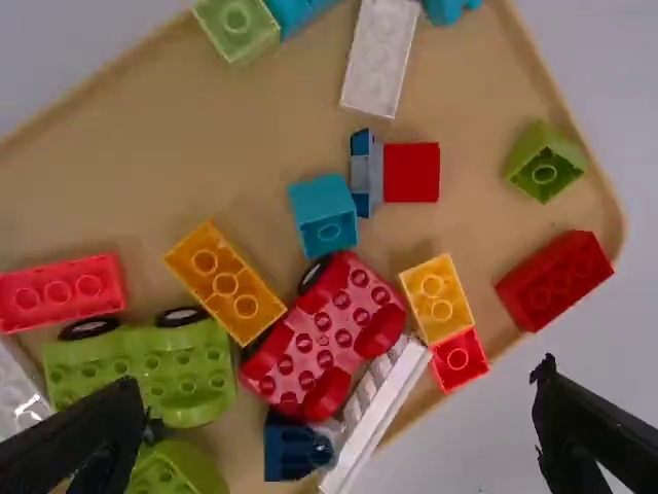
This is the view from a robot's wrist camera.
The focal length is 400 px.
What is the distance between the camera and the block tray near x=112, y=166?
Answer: Roughly 22.2 cm
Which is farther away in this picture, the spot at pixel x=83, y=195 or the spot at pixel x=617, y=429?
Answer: The spot at pixel x=83, y=195
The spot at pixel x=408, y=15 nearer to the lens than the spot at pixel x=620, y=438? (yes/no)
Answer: No
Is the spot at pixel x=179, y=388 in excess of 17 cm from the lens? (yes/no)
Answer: Yes
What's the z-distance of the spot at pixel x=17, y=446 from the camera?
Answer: Roughly 6.3 cm
